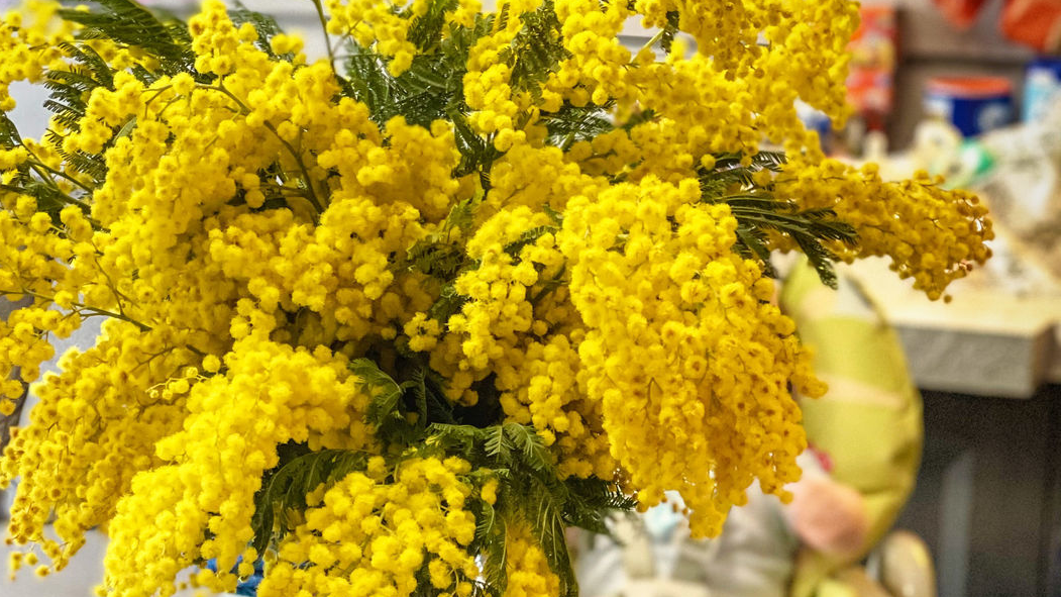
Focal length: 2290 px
Q: How long is the blue container @ (969, 102) please? Roughly is fine. Don't use digits.
A: ten centimetres
